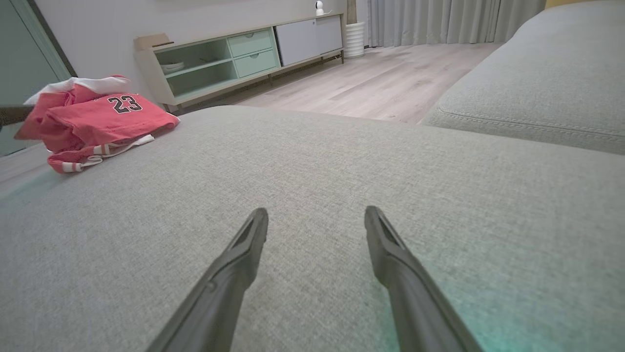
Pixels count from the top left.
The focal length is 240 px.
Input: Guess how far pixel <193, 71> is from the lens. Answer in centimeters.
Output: Approx. 184.2 cm
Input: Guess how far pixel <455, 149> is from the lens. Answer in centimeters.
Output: Approx. 17.7 cm
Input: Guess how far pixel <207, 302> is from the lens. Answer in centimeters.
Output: Approx. 6.4 cm
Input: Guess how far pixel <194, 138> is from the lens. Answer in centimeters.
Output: Approx. 29.7 cm
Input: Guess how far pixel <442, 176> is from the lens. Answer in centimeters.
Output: Approx. 14.9 cm
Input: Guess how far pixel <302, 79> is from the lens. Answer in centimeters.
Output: Approx. 240.0 cm
